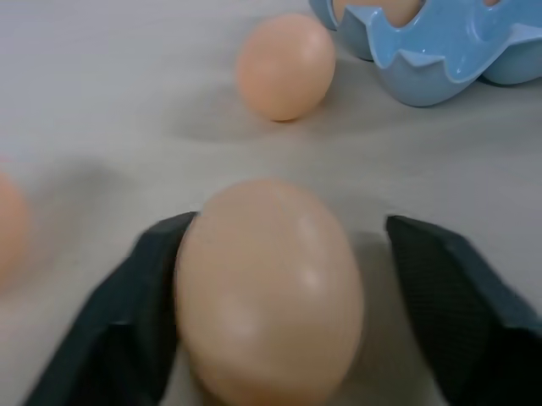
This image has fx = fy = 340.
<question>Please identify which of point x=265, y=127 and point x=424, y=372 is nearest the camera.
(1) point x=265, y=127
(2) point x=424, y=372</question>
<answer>2</answer>
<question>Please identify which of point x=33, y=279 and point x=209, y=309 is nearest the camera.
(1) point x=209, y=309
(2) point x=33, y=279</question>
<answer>1</answer>
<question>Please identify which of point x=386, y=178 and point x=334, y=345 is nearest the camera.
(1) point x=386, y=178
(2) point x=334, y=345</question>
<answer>2</answer>
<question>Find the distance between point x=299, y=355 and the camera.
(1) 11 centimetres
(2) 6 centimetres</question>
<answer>2</answer>
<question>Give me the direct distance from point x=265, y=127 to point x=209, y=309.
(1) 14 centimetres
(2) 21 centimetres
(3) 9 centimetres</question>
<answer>3</answer>
